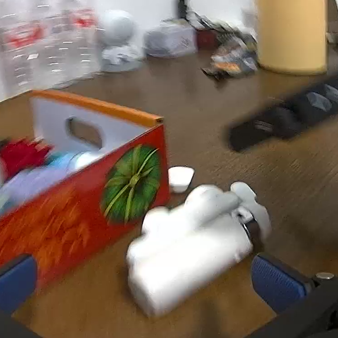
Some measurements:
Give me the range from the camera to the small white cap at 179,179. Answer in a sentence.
The z-distance from the camera to the small white cap at 179,179 is 28.9 cm.
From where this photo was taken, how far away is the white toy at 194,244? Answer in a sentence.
From the lens, the white toy at 194,244 is about 19.5 cm away.
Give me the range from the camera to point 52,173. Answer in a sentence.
Seen from the camera, point 52,173 lies at a depth of 27.2 cm.
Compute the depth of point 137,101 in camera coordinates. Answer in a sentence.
Along the camera's viewing axis, point 137,101 is 51.1 cm out.
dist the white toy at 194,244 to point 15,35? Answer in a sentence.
The direct distance between the white toy at 194,244 and point 15,35 works out to 51.7 cm.
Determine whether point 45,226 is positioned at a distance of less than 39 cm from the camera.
yes
